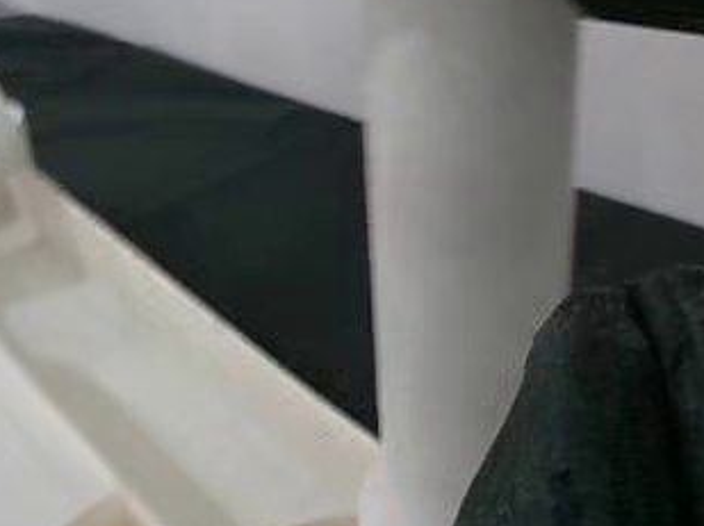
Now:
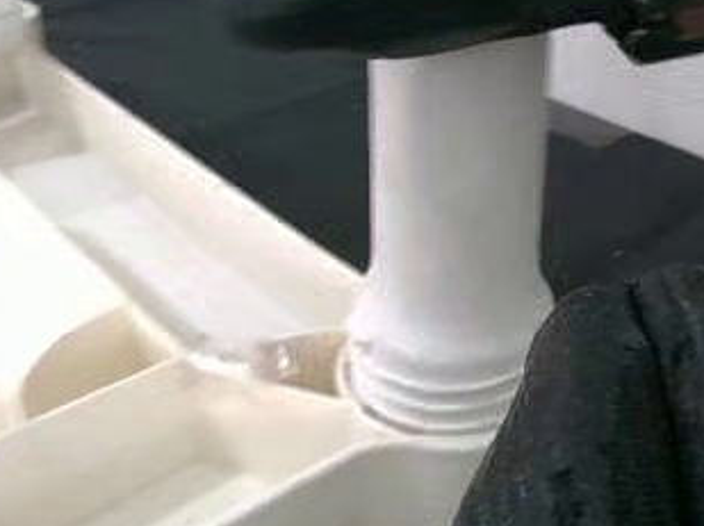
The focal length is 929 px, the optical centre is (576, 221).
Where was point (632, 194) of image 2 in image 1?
[593, 255]
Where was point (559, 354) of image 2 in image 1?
on the gripper
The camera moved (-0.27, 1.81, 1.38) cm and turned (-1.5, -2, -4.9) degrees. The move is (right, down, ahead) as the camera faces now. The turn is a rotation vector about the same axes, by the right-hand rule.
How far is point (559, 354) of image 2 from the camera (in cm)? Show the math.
In image 1: it moves with the camera, so can't triangulate
Depth by eye ≈ 7.8 cm
